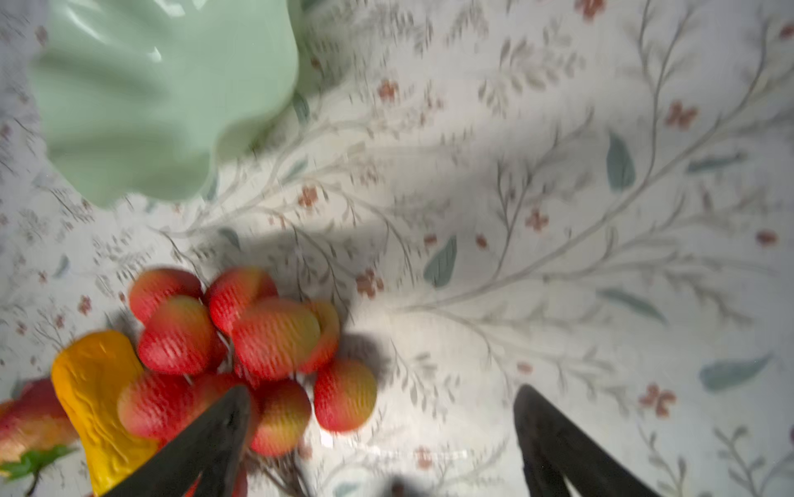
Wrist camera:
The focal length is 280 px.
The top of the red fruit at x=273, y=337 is 7 cm above the table.
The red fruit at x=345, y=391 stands 3 cm high.
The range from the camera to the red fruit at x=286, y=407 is 15 cm.
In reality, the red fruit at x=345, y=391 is 3 cm wide.
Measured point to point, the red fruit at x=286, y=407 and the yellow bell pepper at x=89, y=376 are 17 cm apart.
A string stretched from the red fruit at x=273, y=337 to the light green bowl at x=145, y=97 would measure 25 cm.
